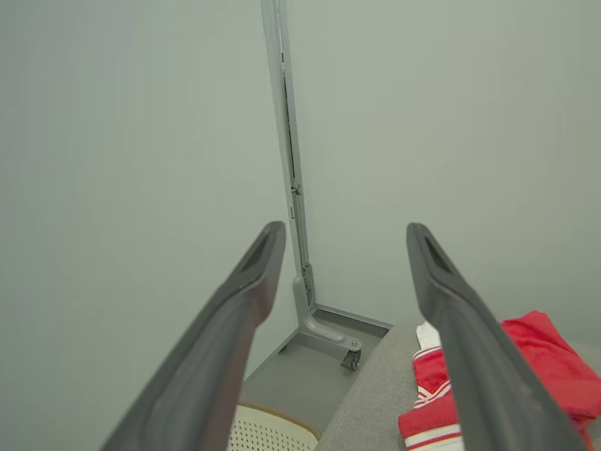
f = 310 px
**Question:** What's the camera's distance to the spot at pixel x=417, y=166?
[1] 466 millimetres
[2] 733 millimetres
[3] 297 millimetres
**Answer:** 2

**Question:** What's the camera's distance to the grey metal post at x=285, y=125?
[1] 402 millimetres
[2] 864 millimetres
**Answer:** 2

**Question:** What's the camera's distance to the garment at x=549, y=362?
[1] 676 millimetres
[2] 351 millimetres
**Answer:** 2

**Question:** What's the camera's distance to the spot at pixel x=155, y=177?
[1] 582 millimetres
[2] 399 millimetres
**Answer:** 1

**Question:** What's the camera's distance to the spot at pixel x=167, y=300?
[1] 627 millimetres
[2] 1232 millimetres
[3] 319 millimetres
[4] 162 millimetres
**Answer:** 1

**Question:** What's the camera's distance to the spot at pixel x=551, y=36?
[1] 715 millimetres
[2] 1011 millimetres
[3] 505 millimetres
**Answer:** 3

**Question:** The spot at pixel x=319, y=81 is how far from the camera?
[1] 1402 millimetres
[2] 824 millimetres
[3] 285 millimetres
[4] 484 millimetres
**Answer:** 2

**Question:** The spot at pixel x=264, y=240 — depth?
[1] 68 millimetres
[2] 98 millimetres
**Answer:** 2

